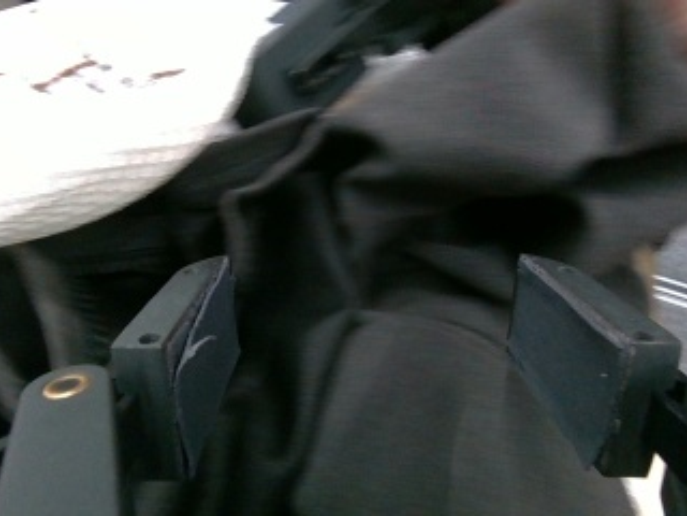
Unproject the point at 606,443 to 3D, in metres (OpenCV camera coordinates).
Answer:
(0.037, 0.026, 0.067)

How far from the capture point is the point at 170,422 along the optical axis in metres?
0.065

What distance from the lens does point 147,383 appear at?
64mm

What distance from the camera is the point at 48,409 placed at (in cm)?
5.8

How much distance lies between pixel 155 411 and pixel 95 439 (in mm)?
11

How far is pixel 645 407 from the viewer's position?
0.065 m

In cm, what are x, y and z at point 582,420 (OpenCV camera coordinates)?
(3.7, 2.5, 7.3)

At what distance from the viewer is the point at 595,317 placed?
7.2 cm

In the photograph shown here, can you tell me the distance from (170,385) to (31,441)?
0.056 feet

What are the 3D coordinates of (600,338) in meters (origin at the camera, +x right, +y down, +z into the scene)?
(0.038, 0.012, 0.069)

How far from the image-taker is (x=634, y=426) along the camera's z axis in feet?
0.216

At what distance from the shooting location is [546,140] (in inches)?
5.57

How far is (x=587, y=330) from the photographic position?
73 mm

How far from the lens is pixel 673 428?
0.061m
